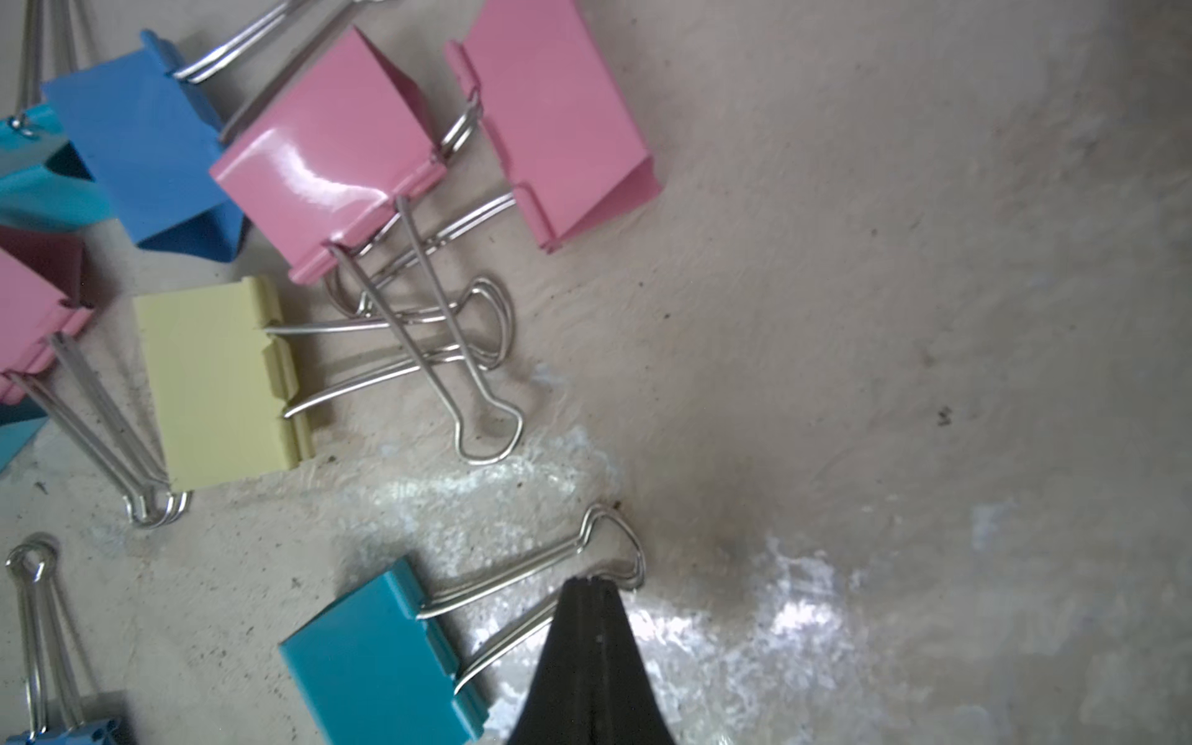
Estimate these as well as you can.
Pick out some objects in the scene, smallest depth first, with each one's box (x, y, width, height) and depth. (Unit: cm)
1. pink binder clip: [327, 0, 335, 315], 9.3 cm
2. pink binder clip: [211, 27, 314, 438], 10.4 cm
3. blue binder clip: [280, 503, 365, 242], 11.6 cm
4. blue binder clip: [42, 0, 267, 262], 11.7 cm

